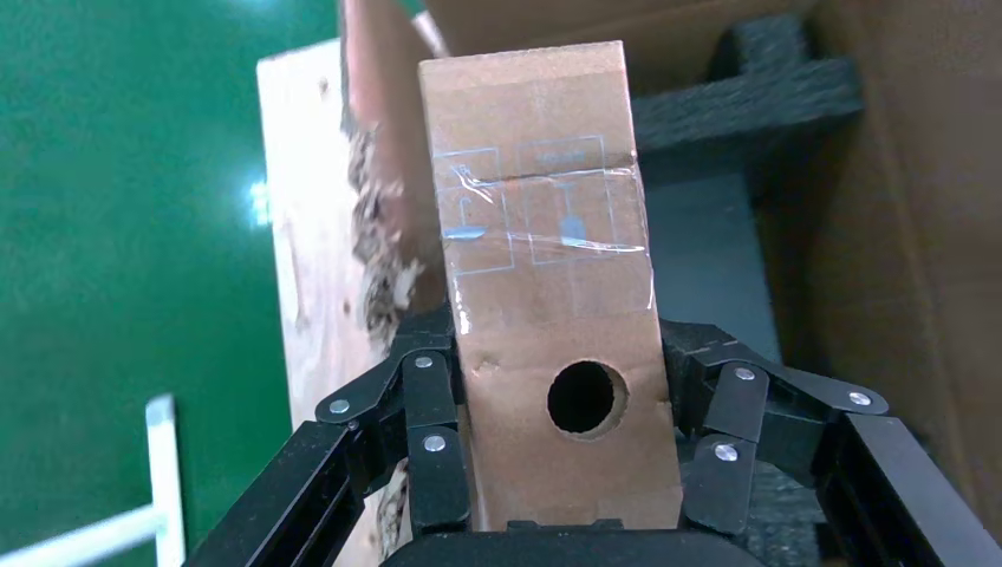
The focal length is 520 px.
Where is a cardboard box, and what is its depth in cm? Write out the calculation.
Position in the image: (527, 109)
Edges: (452, 306), (651, 280)
Apparent span = sqrt((651 - 452)^2 + (306 - 280)^2) = 201 px
Real span: about 5.2 cm
Depth = focal length * real span / apparent span = 520 * 5.2 / 201 = 13.5 cm
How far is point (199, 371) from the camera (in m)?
0.478
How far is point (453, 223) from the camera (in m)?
0.133
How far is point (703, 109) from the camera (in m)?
0.342
